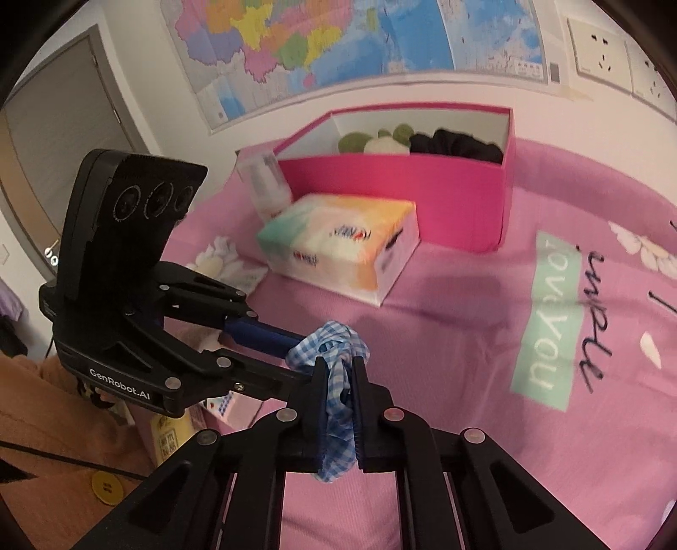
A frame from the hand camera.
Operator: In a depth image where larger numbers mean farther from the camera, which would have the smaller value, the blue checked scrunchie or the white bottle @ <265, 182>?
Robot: the blue checked scrunchie
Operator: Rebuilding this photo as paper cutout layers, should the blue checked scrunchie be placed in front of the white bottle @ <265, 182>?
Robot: yes
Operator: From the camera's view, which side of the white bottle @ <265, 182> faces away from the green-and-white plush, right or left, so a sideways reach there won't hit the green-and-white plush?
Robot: left
